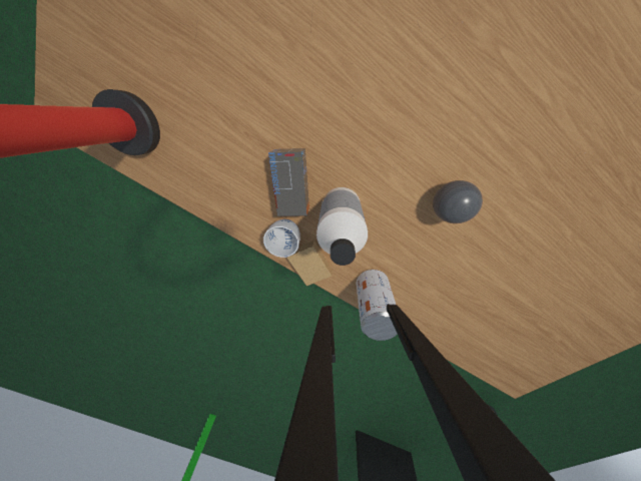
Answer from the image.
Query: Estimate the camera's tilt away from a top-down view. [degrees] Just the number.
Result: 29
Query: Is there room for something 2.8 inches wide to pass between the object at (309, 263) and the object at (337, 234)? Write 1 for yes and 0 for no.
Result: 0
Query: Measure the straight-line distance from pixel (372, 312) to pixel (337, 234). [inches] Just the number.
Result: 6.5
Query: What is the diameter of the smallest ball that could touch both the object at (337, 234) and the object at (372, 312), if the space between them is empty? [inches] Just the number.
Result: 4.4
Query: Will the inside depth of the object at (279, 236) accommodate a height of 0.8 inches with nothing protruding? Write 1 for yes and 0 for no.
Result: 1
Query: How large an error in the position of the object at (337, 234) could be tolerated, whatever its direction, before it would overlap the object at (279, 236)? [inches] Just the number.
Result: 1.9
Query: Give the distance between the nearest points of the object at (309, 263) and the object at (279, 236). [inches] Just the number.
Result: 0.6
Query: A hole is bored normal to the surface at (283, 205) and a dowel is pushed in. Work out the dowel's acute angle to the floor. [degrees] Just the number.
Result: 90
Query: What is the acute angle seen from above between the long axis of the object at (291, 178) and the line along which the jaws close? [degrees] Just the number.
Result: 90
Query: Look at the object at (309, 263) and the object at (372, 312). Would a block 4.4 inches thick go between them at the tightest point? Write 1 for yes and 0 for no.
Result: 0
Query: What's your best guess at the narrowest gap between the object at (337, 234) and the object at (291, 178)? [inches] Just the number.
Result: 0.9
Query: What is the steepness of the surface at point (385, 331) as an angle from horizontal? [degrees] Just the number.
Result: 0
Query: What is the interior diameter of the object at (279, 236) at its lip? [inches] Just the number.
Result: 2.3
